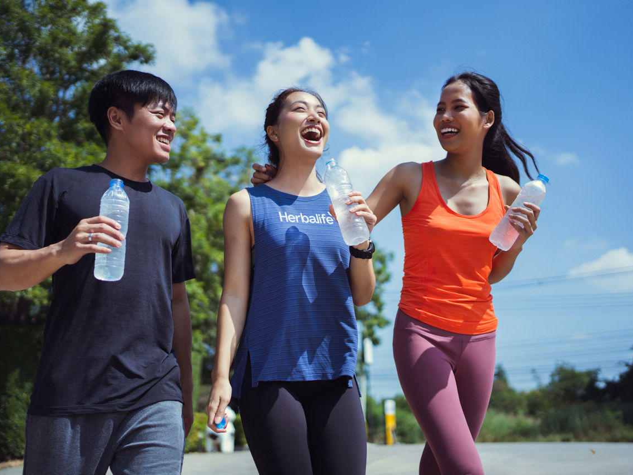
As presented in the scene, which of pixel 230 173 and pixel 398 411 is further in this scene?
pixel 398 411

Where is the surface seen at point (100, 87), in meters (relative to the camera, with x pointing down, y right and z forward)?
(-0.74, -1.06, 2.76)

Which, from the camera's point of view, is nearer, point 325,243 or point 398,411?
point 325,243

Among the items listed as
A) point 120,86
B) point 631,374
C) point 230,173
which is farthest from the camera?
point 631,374

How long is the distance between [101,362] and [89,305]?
0.76 feet

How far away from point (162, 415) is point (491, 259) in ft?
5.82

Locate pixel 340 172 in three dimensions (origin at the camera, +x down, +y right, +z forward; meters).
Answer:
(-0.32, 0.12, 2.77)

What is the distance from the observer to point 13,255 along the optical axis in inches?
83.9

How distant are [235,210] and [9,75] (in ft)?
42.4

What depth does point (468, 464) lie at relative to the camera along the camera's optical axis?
95.8 inches

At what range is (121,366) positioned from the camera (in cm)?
220

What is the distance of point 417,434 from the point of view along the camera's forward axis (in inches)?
1009

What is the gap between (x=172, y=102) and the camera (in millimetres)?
2775

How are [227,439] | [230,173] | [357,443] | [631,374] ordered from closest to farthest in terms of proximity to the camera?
[357,443] → [227,439] → [230,173] → [631,374]

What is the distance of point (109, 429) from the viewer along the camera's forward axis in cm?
218

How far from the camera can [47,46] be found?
1323 centimetres

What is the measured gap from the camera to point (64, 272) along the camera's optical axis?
2322 mm

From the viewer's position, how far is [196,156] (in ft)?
53.0

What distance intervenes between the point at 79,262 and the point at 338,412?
122 centimetres

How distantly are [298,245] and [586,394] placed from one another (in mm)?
30754

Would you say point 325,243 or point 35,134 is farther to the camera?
point 35,134

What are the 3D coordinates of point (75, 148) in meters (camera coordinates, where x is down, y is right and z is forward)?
(-1.83, -4.98, 11.68)

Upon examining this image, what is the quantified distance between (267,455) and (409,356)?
86cm
